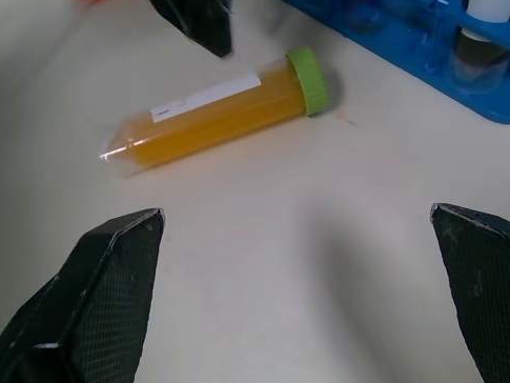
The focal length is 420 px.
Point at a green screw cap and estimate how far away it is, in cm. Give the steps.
Pixel: (312, 83)
Opposite edges: (299, 47), (320, 111)
Size in pixels = √((320 - 299)² + (111 - 47)²) = 67 px
Actual size ≈ 3.5 cm
Distance from the camera = focal length × actual size / size in pixels = 420 × 3.5 / 67 = 21.9 cm
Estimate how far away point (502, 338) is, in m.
0.072
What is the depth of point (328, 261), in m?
0.183
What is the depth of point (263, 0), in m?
0.297
